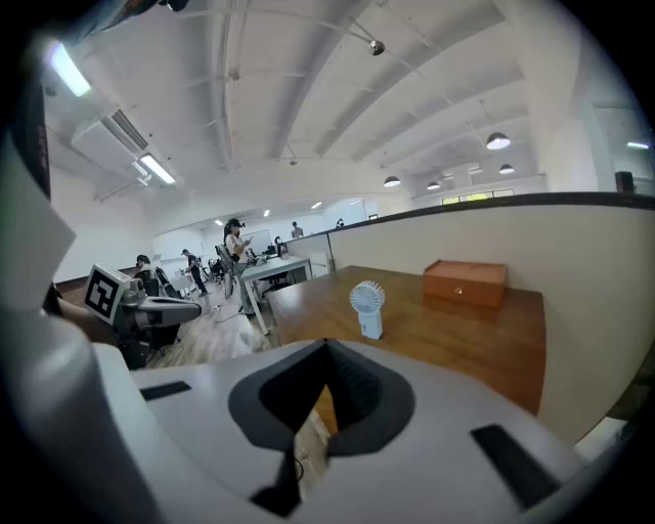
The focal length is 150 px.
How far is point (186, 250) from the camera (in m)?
3.936
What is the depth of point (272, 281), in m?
3.272
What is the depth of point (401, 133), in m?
3.320
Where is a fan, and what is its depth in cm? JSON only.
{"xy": [367, 308], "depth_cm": 31.7}
